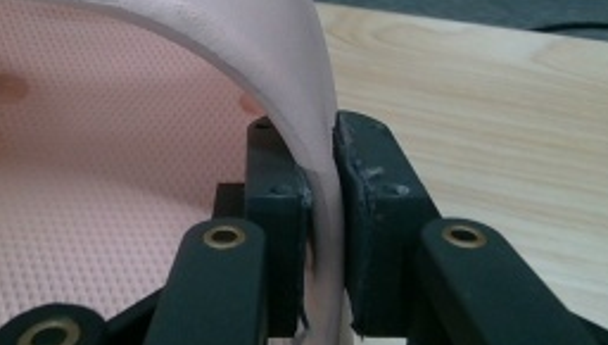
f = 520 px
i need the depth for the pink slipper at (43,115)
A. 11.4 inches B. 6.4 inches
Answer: B. 6.4 inches
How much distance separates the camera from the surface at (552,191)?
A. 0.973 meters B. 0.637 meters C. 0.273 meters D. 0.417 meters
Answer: C. 0.273 meters
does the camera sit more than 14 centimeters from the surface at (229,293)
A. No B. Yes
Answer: A. No
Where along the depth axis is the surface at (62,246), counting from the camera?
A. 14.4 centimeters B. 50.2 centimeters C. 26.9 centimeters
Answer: A. 14.4 centimeters
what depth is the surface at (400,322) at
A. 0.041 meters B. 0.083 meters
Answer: B. 0.083 meters
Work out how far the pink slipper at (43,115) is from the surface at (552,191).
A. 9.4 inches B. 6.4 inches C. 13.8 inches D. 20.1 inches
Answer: A. 9.4 inches
